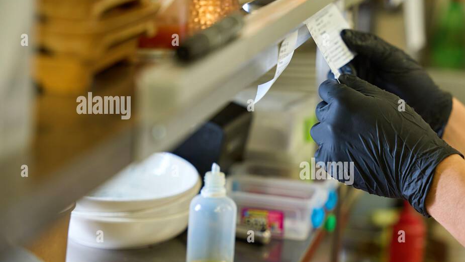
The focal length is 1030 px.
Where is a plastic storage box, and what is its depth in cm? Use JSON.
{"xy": [287, 174], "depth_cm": 137.9}
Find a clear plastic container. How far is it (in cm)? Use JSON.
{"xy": [211, 230], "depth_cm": 111.5}
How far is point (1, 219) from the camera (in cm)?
64.0
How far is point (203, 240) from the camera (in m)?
1.108
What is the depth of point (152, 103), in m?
0.703
